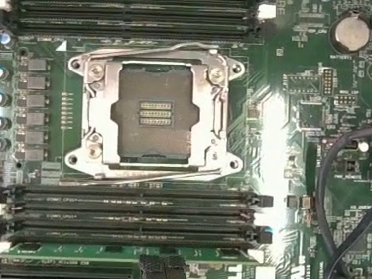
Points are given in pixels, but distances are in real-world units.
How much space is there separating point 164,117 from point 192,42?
0.05 meters

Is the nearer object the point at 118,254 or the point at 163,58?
the point at 118,254

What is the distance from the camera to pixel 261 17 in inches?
8.77

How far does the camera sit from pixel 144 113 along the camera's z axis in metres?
0.23

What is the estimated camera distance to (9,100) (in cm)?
22.0

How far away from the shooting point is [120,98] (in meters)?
0.22

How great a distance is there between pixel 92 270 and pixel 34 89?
111mm

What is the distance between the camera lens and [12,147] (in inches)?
8.67

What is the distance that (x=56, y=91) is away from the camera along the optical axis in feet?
0.73

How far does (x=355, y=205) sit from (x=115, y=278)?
0.15 m

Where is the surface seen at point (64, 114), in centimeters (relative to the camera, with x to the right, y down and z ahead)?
(-7.1, -1.5, 22.4)

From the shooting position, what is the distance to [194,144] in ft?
0.74

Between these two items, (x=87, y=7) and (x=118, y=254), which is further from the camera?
(x=87, y=7)

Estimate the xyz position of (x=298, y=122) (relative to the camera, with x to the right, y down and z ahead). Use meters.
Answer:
(0.066, -0.010, 0.239)

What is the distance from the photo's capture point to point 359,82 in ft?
0.80

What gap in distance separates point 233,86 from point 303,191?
75 mm
